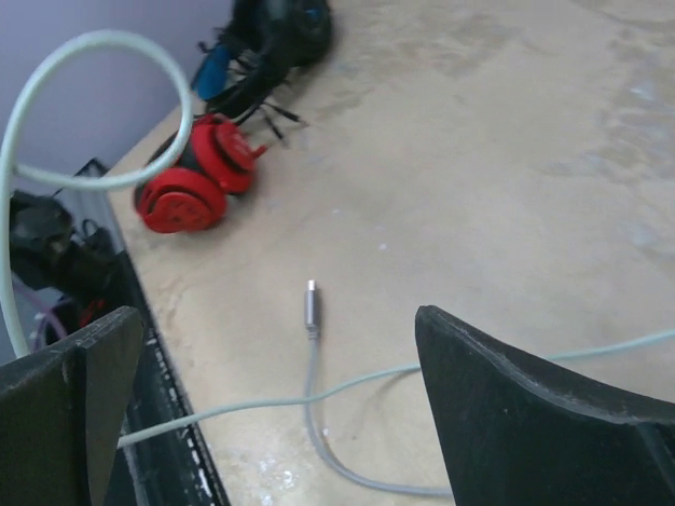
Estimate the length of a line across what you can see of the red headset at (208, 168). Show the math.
True span ≈ 15.0 cm
Edge pixels: (154, 231), (240, 133)
Span in pixels = √((240 − 154)² + (231 − 133)²) = 130 px
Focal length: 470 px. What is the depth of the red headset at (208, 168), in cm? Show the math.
Distance from the camera = focal length × true span / span in pixels = 470 × 15.0 / 130 = 54.2 cm
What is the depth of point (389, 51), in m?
0.55
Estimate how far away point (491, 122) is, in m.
0.42
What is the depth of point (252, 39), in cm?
61.7
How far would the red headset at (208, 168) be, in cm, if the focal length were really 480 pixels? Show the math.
Distance from the camera = focal length × true span / span in pixels = 480 × 15.0 / 130 = 55.4 cm
